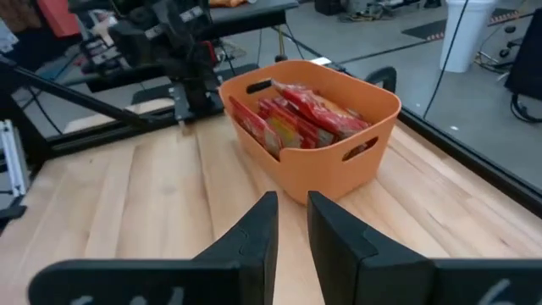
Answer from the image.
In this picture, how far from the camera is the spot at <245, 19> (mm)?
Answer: around 857mm
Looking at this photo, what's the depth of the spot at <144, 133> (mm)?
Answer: around 636mm
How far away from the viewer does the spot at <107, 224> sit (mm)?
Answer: around 427mm
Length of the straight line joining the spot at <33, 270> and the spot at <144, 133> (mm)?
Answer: around 336mm
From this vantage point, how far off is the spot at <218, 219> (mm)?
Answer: around 405mm
